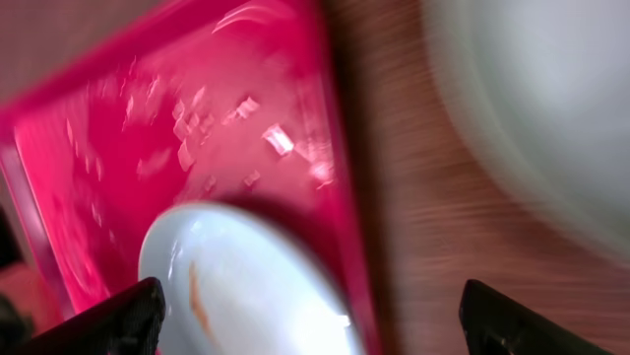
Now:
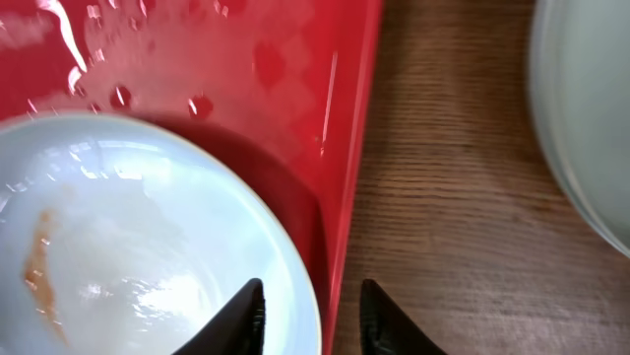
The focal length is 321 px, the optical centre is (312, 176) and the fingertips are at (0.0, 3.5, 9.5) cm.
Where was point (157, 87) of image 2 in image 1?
[225, 175]
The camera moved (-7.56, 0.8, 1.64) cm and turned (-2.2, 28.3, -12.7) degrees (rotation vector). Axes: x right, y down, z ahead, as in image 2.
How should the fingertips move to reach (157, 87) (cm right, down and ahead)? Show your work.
In image 1: (225, 175)
Lens distortion: small
With the camera's turn undone = (225, 175) rotated by (2.2, -28.3, 12.7) degrees = (14, 113)
Shift in x = 14 − 157 = -143 px
Pixels from centre = 14 − 312 = -298 px
Depth = (focal length × move right − pixels from centre × move ahead) ÷ shift = (321 × (-7.56) − (-298) × 1.64) ÷ (-143) = (-2426.76 − (-488.72)) ÷ (-143) = -1938.04 ÷ (-143) = 13.6 cm
Right of the camera = (x − centre x) × depth ÷ focal length = (157 − 312) × 13.6 ÷ 321 = -6.6 cm
Down from the camera = (y − centre y) × depth ÷ focal length = (87 − 176) × 13.6 ÷ 321 = -3.8 cm
From the fingertips = (right, down, depth) − fingertips = (-6.6, -3.8, 13.6) − (0.0, 3.5, 9.5) = (-6.6, -7.3, 4.1) cm
Between the fingers? no
